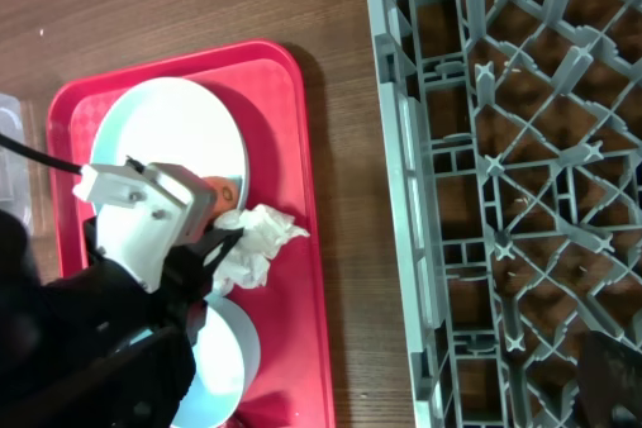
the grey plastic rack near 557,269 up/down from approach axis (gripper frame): Down 105mm
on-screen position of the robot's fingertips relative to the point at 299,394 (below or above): Above
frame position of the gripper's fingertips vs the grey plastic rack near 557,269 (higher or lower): Lower
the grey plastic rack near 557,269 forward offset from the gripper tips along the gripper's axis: 189mm
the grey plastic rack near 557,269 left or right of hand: Right
